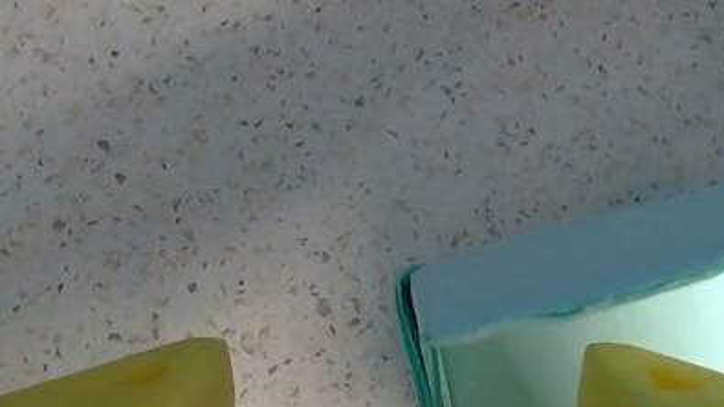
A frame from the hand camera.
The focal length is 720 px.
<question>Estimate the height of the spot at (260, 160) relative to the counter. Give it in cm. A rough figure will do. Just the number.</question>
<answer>0</answer>
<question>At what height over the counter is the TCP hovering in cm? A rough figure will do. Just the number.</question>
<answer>12</answer>
